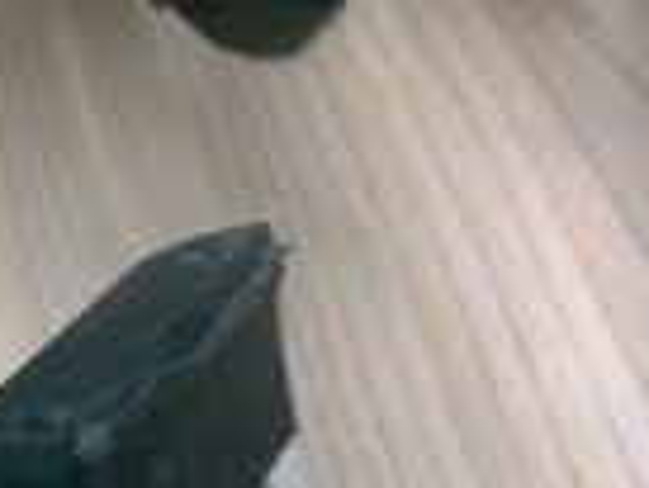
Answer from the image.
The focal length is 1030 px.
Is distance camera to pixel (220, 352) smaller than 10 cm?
yes
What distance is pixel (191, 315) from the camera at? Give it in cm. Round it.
The camera sees pixel (191, 315) at a depth of 8 cm.
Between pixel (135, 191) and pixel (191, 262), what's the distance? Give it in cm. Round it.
The 3D distance between pixel (135, 191) and pixel (191, 262) comes to 13 cm.
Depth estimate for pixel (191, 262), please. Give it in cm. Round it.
The depth of pixel (191, 262) is 9 cm.
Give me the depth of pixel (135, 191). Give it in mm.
The depth of pixel (135, 191) is 215 mm.
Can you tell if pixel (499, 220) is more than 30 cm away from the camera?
no
